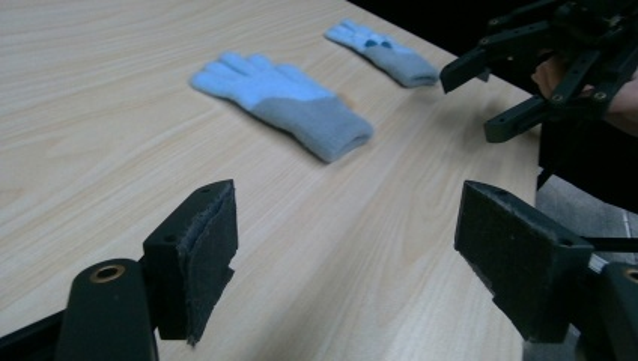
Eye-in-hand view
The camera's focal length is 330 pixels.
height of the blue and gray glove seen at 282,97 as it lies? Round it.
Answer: I'd say 2 centimeters.
